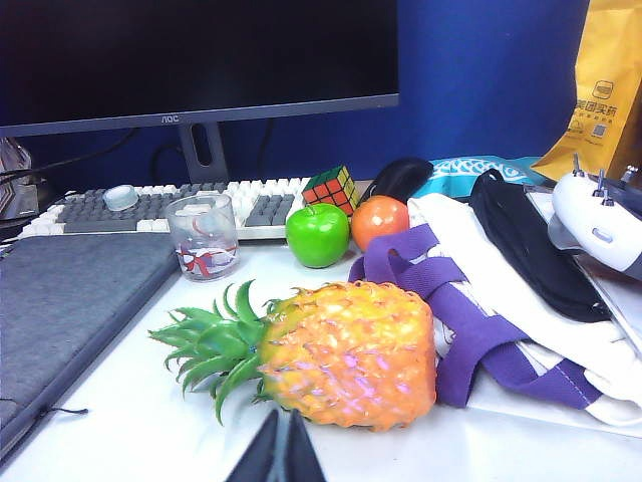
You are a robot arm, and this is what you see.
Judging by depth only, is the point at (19, 227) nearer to the viewer than the glossy green apple at pixel (317, 234)? Answer in JSON.
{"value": false}
Depth check: which is nearer the camera, the pineapple at pixel (351, 351) or the white desk at pixel (131, 431)? Answer in JSON.
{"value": "pineapple"}
How much farther than the smooth round orange fruit at pixel (379, 219) is the keyboard at pixel (150, 213) from the camera? [millimeters] Roughly is fine. Answer in JSON.
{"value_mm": 152}
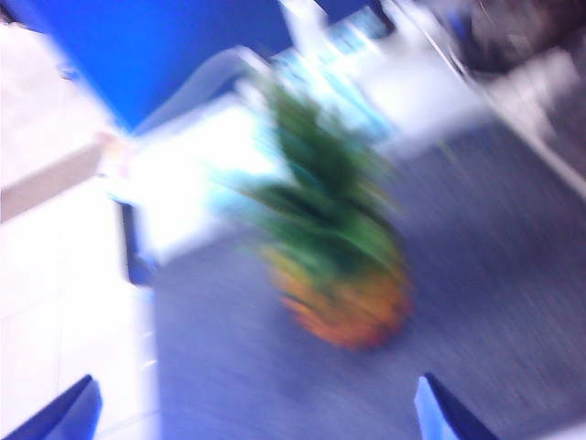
Judging by depth only, is the pineapple at pixel (344, 284) nearer to the viewer than the point at (219, 235)? Answer in JSON.
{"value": true}
Depth check: which is nearer the camera, the point at (58, 105) or the point at (331, 356)? Answer in JSON.
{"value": "point at (331, 356)"}
How much farther than the point at (486, 181) is the point at (414, 34) from the camera? [millimeters] Roughly is fine. Answer in JSON.
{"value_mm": 162}
